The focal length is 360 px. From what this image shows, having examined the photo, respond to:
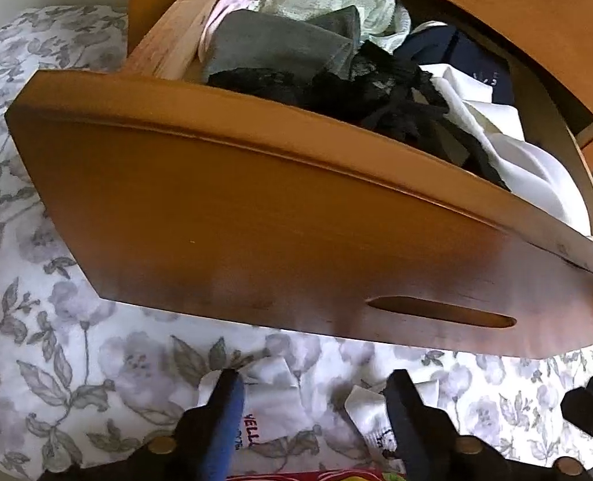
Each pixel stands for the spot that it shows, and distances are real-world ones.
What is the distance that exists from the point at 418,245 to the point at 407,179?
0.030m

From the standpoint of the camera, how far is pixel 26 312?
25.6 centimetres

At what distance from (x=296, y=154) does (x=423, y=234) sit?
0.157 ft

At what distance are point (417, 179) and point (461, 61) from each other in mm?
232

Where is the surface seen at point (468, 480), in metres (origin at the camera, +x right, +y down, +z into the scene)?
(0.038, 0.052, 0.059)

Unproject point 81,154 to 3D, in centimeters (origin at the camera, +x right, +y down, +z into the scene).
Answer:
(-5.5, -2.4, 7.8)

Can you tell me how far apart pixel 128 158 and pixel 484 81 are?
0.299 meters

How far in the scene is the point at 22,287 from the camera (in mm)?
263

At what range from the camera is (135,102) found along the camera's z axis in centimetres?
7.2

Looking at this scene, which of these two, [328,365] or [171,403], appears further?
[328,365]

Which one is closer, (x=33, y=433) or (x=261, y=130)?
(x=261, y=130)

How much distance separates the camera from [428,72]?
5.25 inches

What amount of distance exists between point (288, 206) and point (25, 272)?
31.4 cm

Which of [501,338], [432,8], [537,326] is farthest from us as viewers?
[432,8]

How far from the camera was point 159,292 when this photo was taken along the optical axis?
165 millimetres

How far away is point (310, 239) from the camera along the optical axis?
0.365ft

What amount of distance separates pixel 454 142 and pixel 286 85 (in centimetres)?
8.1

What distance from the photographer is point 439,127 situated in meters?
0.153

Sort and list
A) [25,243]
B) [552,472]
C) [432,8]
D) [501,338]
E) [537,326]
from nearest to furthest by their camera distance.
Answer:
[552,472] → [537,326] → [501,338] → [432,8] → [25,243]

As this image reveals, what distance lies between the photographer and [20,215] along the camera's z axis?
0.952 feet

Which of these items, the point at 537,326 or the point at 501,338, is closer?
the point at 537,326

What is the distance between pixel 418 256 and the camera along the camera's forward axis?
115 millimetres

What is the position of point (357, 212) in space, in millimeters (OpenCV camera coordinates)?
(16, -8, 96)
